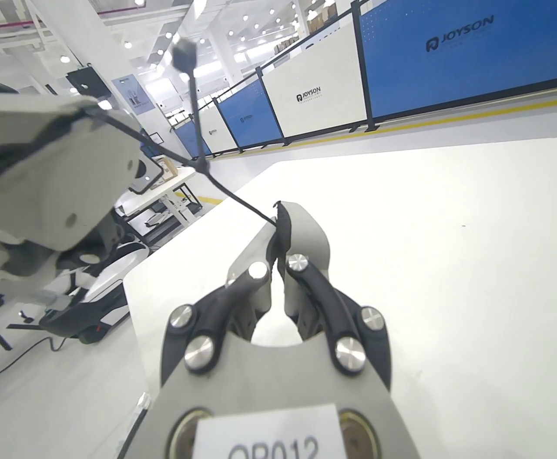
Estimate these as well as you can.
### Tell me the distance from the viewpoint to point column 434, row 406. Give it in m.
0.140m.

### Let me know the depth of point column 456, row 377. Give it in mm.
147mm.

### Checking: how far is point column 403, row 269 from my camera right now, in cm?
22.8cm.

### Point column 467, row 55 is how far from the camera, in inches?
60.8in.

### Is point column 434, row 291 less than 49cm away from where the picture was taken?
Yes.

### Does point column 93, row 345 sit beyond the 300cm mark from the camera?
No.

